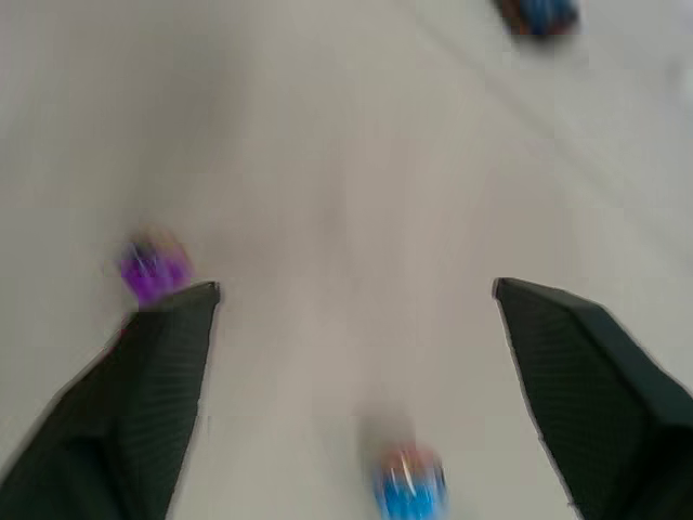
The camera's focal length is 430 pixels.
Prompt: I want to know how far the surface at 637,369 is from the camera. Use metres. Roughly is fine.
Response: 0.06 metres.

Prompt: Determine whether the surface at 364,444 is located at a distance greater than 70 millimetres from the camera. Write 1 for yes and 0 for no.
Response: 1

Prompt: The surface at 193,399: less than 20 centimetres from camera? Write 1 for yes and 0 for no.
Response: 1

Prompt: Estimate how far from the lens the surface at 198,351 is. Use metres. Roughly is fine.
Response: 0.09 metres.

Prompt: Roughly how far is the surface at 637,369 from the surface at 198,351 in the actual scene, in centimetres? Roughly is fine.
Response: 8 centimetres.

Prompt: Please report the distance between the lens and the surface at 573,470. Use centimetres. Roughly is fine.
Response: 7 centimetres.

